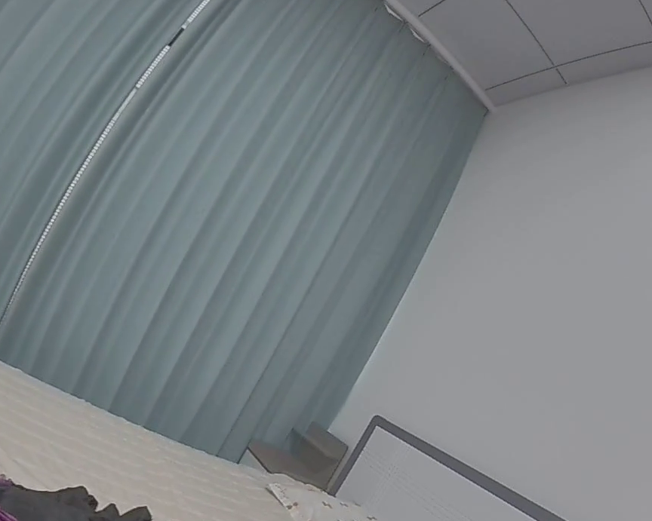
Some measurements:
**Which is nearer in depth, the spot at (7, 376) or the spot at (241, 51)? Return JSON.**
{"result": "spot at (7, 376)"}

**How much distance separates the camera from the spot at (249, 26)? (in m) Return JSON.**
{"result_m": 1.78}

**The spot at (340, 355) vs the spot at (421, 415): how much deeper into the scene is the first? (in m) Return JSON.**
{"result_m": 0.44}

**depth of the spot at (405, 375)
(in m) Return JSON.**
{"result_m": 1.78}

**the depth at the spot at (558, 297)? (in m) Return JSON.**
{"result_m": 1.42}

